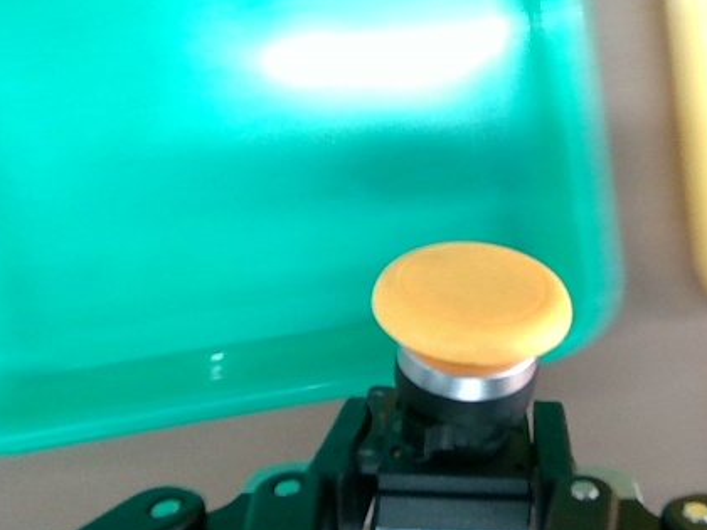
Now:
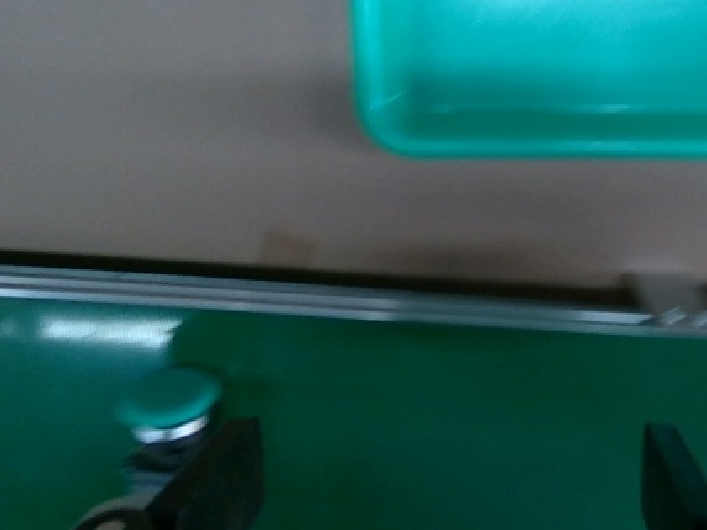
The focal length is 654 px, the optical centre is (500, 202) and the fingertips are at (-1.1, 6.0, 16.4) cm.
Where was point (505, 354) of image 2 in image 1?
out of view
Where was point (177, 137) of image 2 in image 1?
out of view
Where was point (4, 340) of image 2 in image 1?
out of view
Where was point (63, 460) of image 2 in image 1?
out of view
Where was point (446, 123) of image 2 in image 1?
[49, 393]
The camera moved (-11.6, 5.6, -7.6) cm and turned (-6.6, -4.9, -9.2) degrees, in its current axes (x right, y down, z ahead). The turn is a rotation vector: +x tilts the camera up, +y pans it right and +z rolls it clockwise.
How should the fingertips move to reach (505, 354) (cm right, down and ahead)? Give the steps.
In image 1: out of view, so can't triangulate
Depth: about 30.1 cm
Right of the camera = (x - centre x) * depth / focal length = (505 - 500) * 30.1 / 654 = 0.2 cm
Down from the camera = (y - centre y) * depth / focal length = (354 - 202) * 30.1 / 654 = 7.0 cm
From the fingertips = (right, down, depth) - fingertips = (0.2, 7.0, 30.1) - (-1.1, 6.0, 16.4) = (1.3, 1.0, 13.7) cm
Is that point where the fingertips would close? no
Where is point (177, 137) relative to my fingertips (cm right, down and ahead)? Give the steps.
In image 1: out of view, so can't triangulate
Depth: about 34.5 cm
Right of the camera: about -17.2 cm
Down from the camera: about -3.5 cm
From the fingertips = (right, down, depth) - fingertips = (-17.2, -3.5, 34.5) - (-1.1, 6.0, 16.4) = (-16.1, -9.5, 18.1) cm
Is that point where the fingertips would close? no
